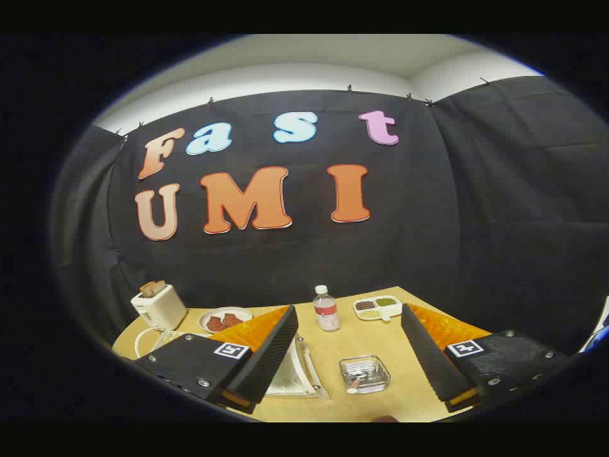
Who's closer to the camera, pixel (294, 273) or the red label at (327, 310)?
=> The red label at (327, 310) is in front.
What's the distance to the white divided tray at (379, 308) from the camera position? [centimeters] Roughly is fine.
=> 57 centimetres or so.
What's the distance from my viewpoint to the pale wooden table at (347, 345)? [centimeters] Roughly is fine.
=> Looks like 43 centimetres.
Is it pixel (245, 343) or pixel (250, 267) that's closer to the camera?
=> Closer: pixel (245, 343)
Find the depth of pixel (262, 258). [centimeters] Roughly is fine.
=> I'd say 77 centimetres.
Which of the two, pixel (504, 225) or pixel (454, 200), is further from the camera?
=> I think pixel (454, 200).
